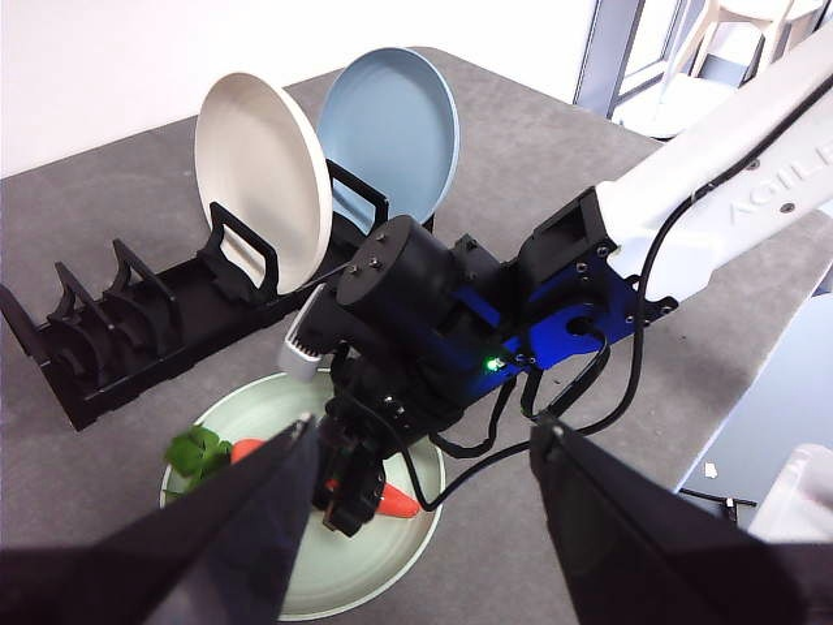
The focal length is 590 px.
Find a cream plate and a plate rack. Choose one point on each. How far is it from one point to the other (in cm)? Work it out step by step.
Cream plate: pixel (254, 176), depth ≈ 58.2 cm
Plate rack: pixel (145, 319), depth ≈ 53.6 cm
Difference across the image ≈ 16.4 cm
Depth difference = 58.2 - 53.6 = 4.6 cm
Total distance = √(difference across the image² + depth difference²) = √(16.4² + 4.6²) = 17.0 cm
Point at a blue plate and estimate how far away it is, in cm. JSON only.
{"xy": [397, 124], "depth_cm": 65.5}
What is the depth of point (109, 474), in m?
0.454
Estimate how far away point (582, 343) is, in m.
0.339
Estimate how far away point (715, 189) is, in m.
0.279
